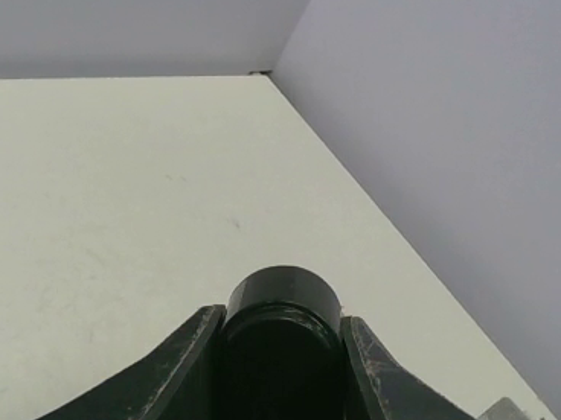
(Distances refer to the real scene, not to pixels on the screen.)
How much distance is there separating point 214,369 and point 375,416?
35 mm

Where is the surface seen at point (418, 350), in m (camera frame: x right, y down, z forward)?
(0.153, 0.155, 0.646)

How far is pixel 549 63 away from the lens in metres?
0.666

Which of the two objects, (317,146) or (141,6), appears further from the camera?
(317,146)

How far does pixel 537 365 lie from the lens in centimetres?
72.4

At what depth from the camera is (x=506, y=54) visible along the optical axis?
698 millimetres

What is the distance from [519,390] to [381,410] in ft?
2.224

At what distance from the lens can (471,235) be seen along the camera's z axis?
76.2cm

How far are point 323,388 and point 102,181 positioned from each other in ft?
1.829

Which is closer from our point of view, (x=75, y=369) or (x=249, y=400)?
(x=249, y=400)

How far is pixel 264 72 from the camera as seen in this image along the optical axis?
949 millimetres

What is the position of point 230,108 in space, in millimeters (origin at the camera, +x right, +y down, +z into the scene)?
(-65, -134, 815)

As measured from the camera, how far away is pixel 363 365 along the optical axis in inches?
4.07

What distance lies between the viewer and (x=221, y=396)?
8.9 cm

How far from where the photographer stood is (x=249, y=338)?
0.388ft

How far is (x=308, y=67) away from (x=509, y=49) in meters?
0.308

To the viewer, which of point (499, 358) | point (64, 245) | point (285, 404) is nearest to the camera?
point (285, 404)

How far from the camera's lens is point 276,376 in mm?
98

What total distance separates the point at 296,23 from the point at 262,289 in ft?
2.712

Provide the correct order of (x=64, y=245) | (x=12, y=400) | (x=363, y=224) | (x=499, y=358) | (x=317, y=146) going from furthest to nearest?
(x=317, y=146), (x=363, y=224), (x=499, y=358), (x=64, y=245), (x=12, y=400)

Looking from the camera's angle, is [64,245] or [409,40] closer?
[64,245]

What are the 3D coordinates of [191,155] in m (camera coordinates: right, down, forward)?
(-0.102, -0.062, 0.706)

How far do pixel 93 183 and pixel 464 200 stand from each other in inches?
17.66
